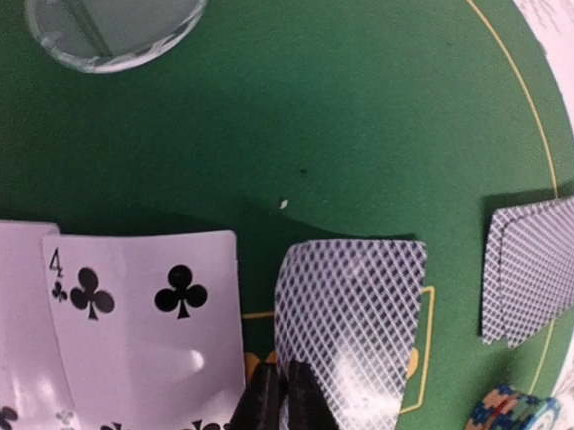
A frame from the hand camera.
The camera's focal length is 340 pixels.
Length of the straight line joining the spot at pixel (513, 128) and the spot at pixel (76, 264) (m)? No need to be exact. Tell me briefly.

Approximately 0.18 m.

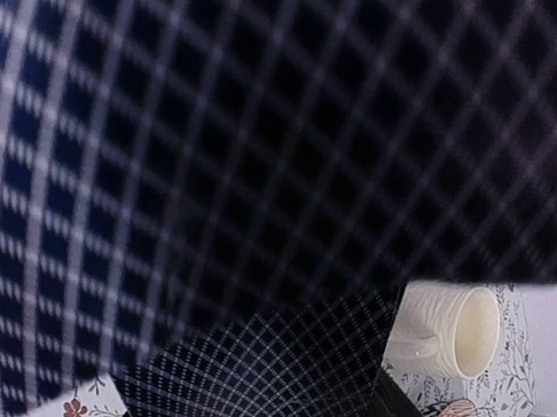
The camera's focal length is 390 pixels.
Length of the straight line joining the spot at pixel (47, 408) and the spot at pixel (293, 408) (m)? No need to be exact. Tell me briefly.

Approximately 0.22 m.

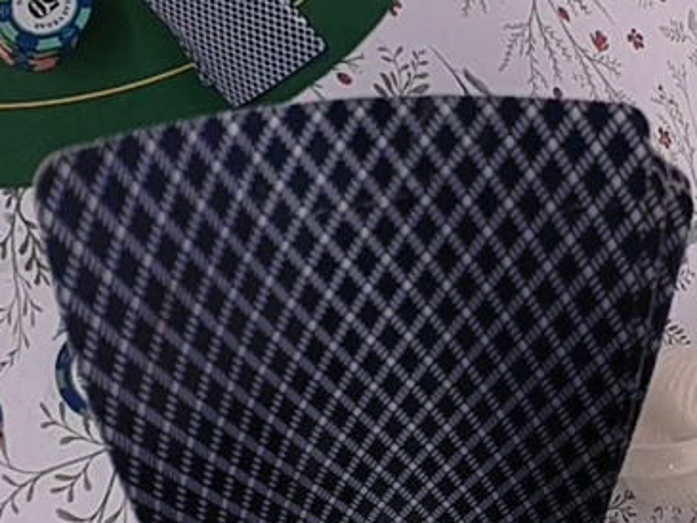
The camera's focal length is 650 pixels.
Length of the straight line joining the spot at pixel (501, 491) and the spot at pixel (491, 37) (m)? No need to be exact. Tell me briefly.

Approximately 0.33 m.

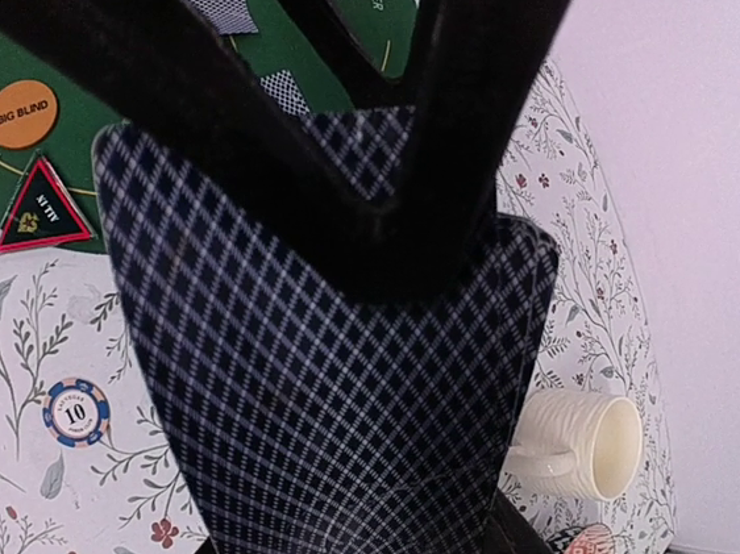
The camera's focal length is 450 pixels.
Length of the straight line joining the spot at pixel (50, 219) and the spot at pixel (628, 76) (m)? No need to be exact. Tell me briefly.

Approximately 0.58 m.

